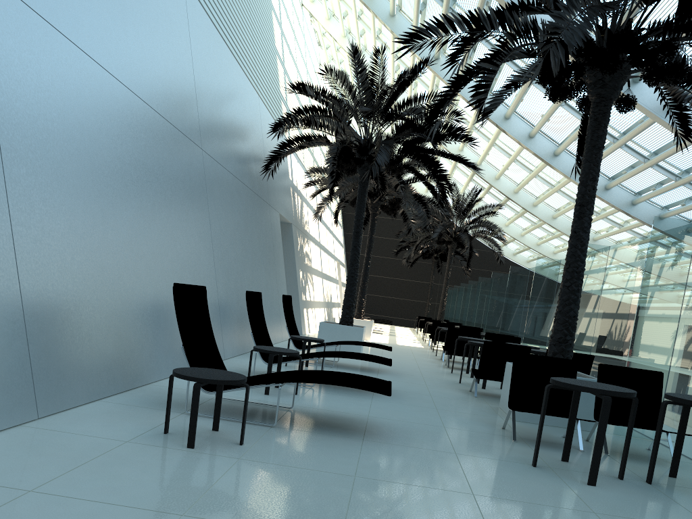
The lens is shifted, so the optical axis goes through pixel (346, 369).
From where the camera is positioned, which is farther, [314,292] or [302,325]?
[314,292]

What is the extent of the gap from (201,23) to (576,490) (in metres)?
9.28

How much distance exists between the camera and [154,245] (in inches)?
274

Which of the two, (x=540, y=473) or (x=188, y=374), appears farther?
(x=540, y=473)

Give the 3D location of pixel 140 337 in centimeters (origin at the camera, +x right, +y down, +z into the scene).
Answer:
(-222, -34, 639)

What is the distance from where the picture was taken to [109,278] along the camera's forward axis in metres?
5.79

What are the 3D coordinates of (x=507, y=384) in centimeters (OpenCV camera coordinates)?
(217, 20, 792)

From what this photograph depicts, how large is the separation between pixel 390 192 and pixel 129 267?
13664 millimetres

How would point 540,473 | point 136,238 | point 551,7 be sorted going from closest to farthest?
1. point 540,473
2. point 136,238
3. point 551,7

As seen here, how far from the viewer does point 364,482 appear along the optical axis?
400 centimetres

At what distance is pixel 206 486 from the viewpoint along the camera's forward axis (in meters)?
3.51

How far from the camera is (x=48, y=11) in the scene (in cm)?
506

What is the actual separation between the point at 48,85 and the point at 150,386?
2964mm

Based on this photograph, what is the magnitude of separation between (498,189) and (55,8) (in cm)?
2168

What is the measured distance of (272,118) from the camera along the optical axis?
50.4ft

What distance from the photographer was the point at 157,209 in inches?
281

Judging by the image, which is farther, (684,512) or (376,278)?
(376,278)

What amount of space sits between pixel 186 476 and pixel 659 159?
1536 cm

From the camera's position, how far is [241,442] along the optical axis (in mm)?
4504

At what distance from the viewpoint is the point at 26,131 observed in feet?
15.1

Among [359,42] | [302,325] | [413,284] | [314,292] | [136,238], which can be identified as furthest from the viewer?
[413,284]

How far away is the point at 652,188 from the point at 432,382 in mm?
11477

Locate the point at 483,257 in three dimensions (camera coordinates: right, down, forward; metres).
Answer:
(8.67, -7.02, 37.14)
